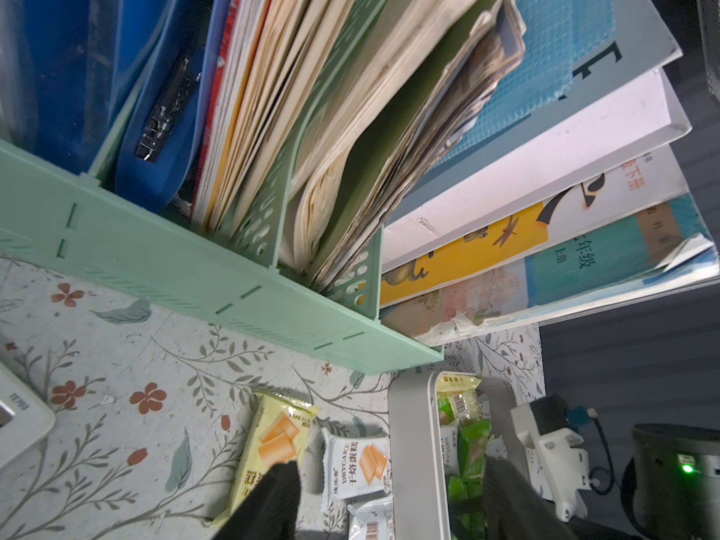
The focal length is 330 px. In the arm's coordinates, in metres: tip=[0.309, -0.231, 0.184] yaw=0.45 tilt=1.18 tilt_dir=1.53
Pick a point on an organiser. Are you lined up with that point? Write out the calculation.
Organiser: at (168, 258)
Where the gripper would land if it went straight down: (165, 475)
Offset right in the image ≈ -0.047 m
Offset up in the image ≈ 0.089 m
Image right, in the arm's axes = (cos(yaw), sin(yaw)) = (cos(0.45), sin(0.45)) = (0.900, 0.435)
Image up, in the arm's axes = (-sin(yaw), cos(yaw)) = (-0.435, 0.900)
Move = offset right · image right + offset up · image up = -0.047 · (0.900, 0.435) + 0.089 · (-0.435, 0.900) = (-0.081, 0.060) m
Target = tip + move = (0.309, -0.231) + (-0.081, 0.060) = (0.228, -0.171) m
Distance to move = √((-0.081)² + 0.060²) = 0.101 m
Lined up (within 0.02 m)? 0.101 ≥ 0.02, so no
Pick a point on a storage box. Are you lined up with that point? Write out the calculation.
Storage box: at (420, 454)
Where the gripper would land if it went straight down: (165, 475)
Offset right in the image ≈ 0.191 m
Offset up in the image ≈ 0.016 m
Image right, in the arm's axes = (cos(yaw), sin(yaw)) = (cos(0.45), sin(0.45)) = (0.900, 0.435)
Image up, in the arm's axes = (-sin(yaw), cos(yaw)) = (-0.435, 0.900)
Move = offset right · image right + offset up · image up = 0.191 · (0.900, 0.435) + 0.016 · (-0.435, 0.900) = (0.165, 0.097) m
Target = tip + move = (0.309, -0.231) + (0.165, 0.097) = (0.474, -0.134) m
Distance to move = √(0.165² + 0.097²) = 0.191 m
Lined up (within 0.02 m)? 0.191 ≥ 0.02, so no
